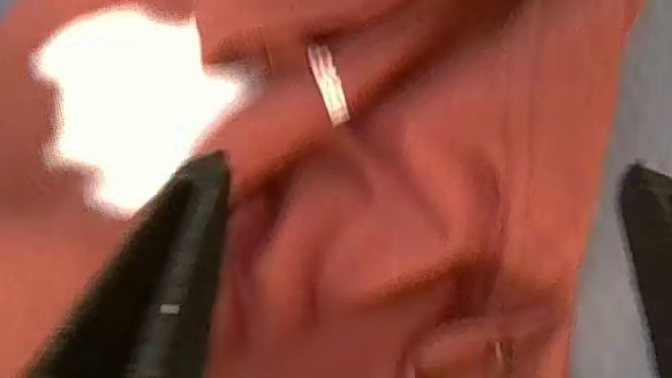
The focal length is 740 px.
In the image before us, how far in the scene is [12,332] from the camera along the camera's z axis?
179 mm

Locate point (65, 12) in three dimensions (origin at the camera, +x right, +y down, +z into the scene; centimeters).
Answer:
(-8.0, -5.3, 22.4)

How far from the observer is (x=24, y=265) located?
7.06 inches

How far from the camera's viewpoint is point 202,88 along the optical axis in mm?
208

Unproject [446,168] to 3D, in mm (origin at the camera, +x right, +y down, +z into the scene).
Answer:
(29, -5, 193)

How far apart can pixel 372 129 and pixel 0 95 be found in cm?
11.6

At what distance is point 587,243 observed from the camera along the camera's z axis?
21.2 centimetres

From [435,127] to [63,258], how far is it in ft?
0.320

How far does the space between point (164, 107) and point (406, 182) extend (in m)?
0.072

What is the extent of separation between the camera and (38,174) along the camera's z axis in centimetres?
21.8

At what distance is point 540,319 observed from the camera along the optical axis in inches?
8.12

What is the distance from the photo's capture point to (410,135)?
0.639 ft

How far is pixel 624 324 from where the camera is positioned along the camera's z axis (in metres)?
0.210

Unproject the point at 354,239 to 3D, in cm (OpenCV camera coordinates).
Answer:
(0.5, 1.4, 19.9)

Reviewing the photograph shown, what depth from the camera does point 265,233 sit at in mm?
203
